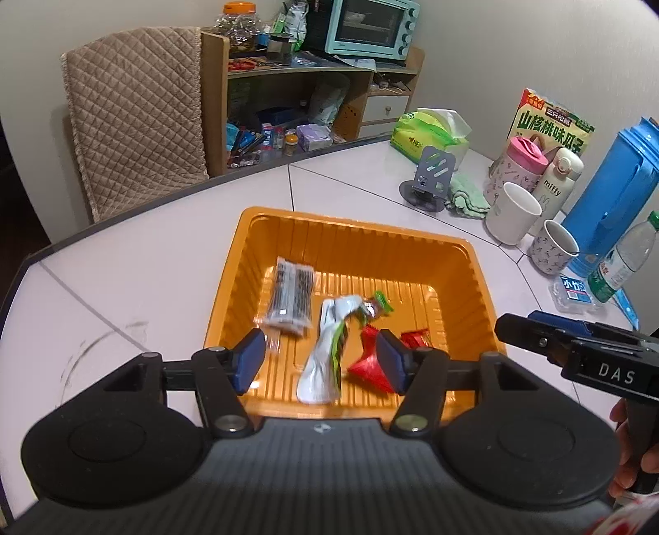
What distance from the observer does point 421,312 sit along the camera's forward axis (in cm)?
35.2

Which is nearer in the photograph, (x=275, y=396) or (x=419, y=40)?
(x=275, y=396)

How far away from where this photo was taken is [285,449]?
0.052 m

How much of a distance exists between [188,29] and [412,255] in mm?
885

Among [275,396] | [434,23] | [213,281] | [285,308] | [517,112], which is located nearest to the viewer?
[275,396]

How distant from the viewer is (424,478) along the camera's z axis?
0.140ft

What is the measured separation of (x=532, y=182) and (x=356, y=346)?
473 mm

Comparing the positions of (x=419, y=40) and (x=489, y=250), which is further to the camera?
(x=419, y=40)

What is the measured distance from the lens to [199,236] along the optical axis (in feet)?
1.230

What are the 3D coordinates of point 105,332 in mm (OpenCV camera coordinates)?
(-233, 78, 264)

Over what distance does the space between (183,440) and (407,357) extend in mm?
78

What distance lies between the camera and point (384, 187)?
1.701ft

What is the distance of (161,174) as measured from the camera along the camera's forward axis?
90.8 cm

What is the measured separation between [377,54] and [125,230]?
115.6cm

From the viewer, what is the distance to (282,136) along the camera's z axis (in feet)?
3.587

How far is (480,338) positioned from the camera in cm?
28.2

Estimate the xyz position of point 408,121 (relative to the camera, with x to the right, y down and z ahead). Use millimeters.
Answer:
(181, -291, 578)

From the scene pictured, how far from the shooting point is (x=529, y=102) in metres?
0.466

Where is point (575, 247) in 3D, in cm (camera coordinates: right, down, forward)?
(45.0, -2.3, 40.8)

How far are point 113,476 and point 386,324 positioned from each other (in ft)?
1.044

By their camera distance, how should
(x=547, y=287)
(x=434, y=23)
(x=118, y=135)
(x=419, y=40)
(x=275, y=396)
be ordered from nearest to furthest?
(x=275, y=396), (x=547, y=287), (x=118, y=135), (x=434, y=23), (x=419, y=40)

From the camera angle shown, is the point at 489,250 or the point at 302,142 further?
the point at 302,142

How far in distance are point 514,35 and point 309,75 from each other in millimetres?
907
